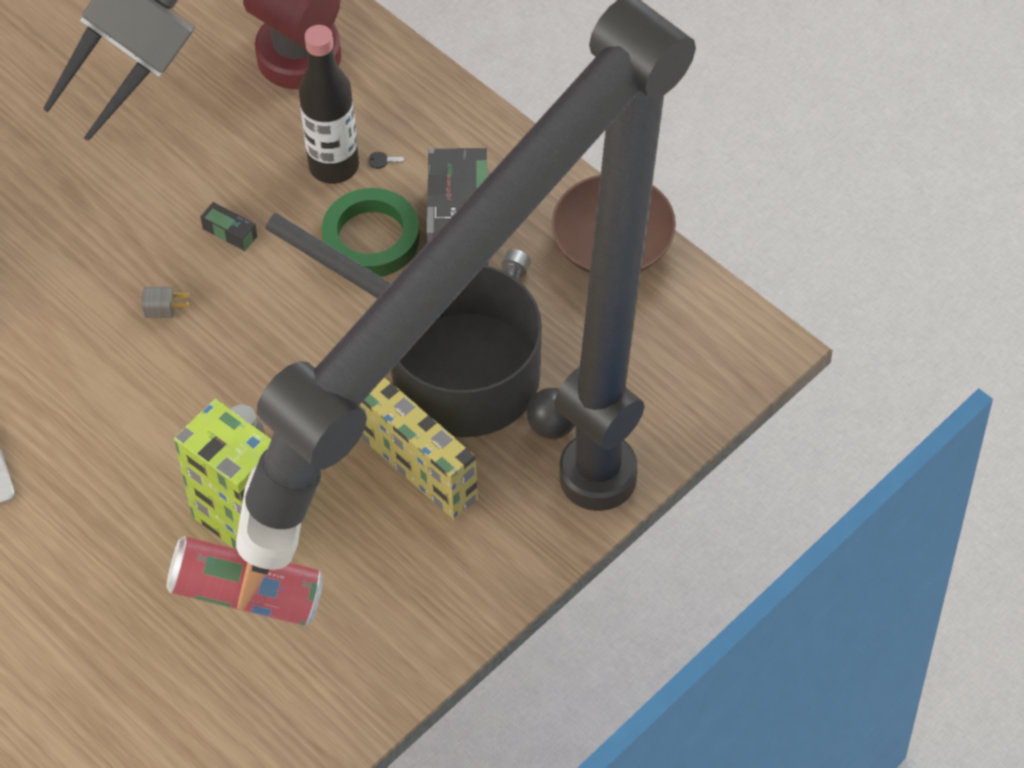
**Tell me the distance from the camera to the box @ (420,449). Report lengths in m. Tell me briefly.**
Approximately 2.86 m.

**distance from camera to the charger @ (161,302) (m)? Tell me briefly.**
About 3.04 m.

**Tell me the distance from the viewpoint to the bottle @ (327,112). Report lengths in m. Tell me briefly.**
Roughly 3.05 m from the viewpoint.

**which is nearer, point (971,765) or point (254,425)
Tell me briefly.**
point (254,425)

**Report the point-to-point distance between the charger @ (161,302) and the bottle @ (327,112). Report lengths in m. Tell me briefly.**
Somewhere around 0.28 m.

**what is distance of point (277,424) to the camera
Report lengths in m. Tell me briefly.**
2.28 m or so.

